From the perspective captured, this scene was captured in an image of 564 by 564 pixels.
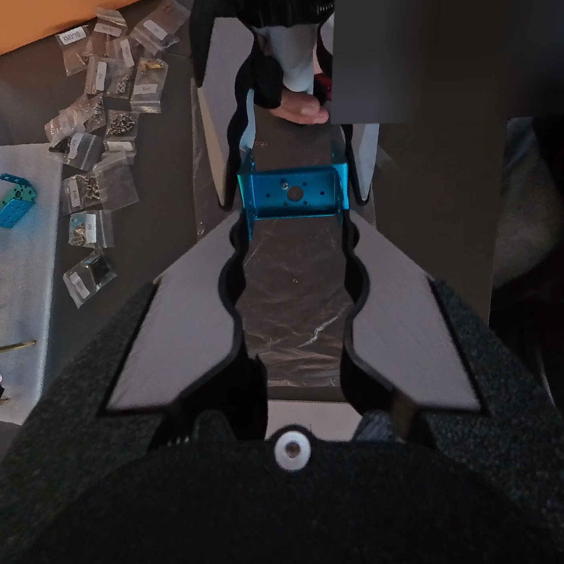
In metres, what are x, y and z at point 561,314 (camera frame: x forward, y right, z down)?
(0.384, 0.346, 0.037)

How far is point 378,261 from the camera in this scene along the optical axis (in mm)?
99

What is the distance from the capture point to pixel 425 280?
9.2 centimetres

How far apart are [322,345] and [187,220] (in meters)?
0.18

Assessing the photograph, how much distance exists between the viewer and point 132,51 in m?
0.34

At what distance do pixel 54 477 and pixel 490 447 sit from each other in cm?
7.3

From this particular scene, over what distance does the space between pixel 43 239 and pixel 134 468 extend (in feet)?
1.34

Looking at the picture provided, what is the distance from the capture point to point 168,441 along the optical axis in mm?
67

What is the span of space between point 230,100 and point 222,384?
0.14 metres

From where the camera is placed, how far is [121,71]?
1.112 ft

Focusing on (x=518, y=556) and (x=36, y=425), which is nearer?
(x=518, y=556)

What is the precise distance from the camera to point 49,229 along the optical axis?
0.37 meters

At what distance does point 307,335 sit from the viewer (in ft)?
0.98

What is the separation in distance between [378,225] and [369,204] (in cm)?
2.1

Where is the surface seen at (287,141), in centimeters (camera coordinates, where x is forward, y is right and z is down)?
(29.4, 0.7, -13.7)

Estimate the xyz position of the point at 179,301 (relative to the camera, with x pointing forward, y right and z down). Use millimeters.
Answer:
(88, -27, 4)

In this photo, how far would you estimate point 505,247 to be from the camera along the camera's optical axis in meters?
0.38

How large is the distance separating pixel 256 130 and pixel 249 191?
188mm

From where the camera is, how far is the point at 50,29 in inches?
13.98
